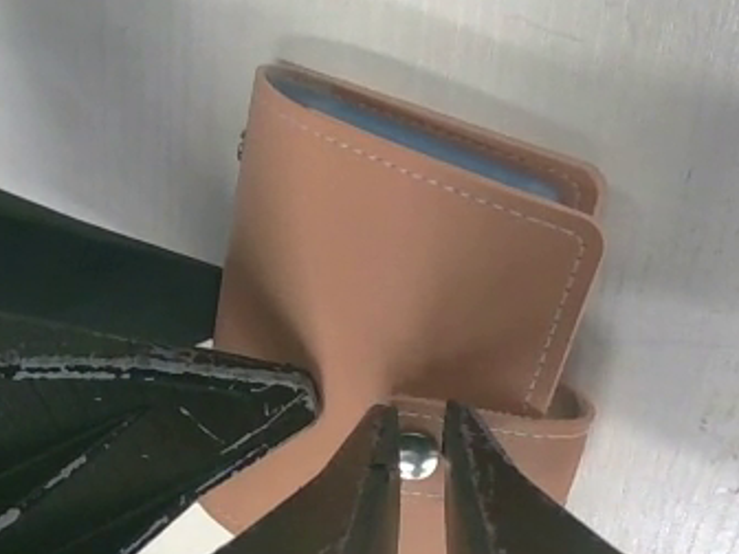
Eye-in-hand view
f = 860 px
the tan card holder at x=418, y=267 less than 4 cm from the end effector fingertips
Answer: yep
